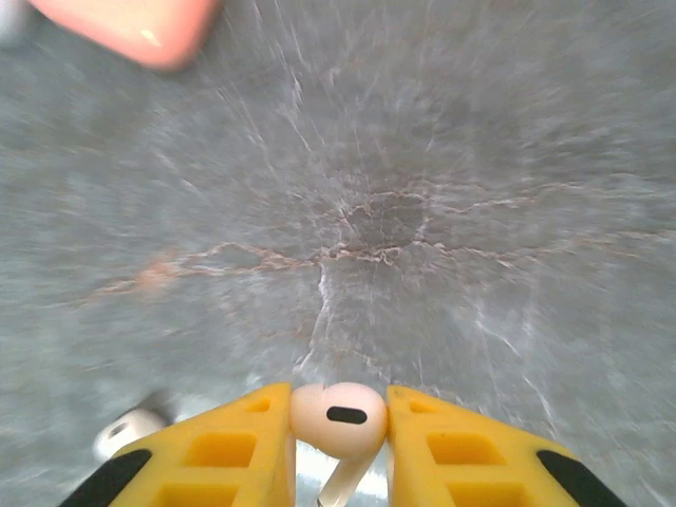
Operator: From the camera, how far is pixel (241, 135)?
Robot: approx. 0.142 m
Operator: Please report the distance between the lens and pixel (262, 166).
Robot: approx. 0.142 m
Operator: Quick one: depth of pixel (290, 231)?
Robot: approx. 0.143 m
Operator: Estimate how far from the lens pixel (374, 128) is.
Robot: approx. 0.137 m
